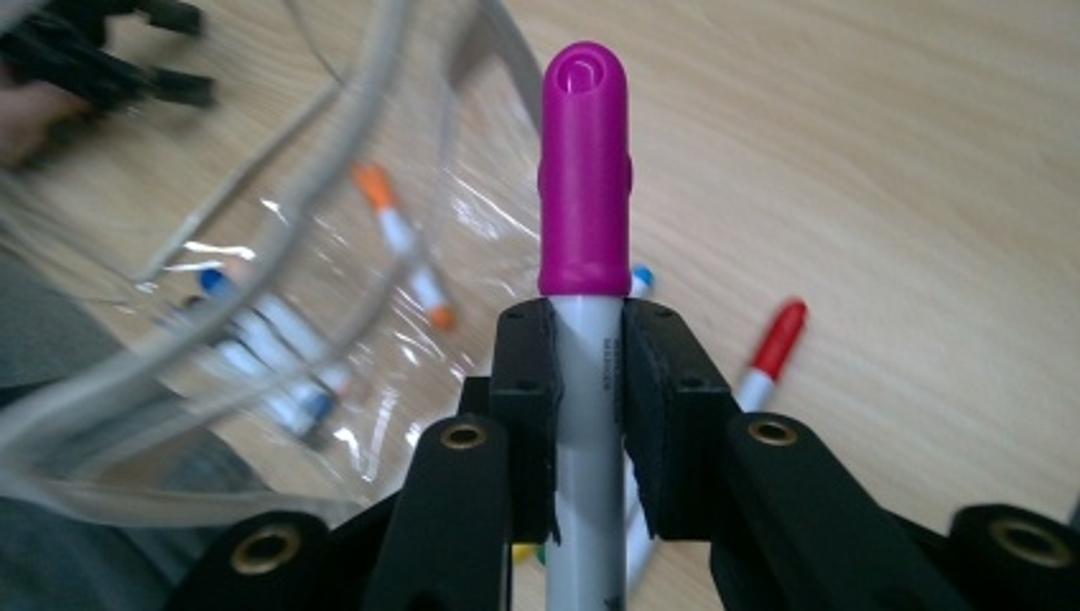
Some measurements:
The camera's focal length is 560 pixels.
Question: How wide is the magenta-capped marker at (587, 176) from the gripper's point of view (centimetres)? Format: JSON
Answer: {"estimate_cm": 1.8}

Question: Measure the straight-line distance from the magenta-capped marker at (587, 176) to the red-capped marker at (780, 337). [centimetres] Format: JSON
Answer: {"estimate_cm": 21.7}

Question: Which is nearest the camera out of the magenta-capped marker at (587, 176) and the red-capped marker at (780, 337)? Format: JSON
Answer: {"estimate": "magenta-capped marker"}

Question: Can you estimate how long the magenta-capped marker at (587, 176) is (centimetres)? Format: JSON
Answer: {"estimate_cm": 4.9}

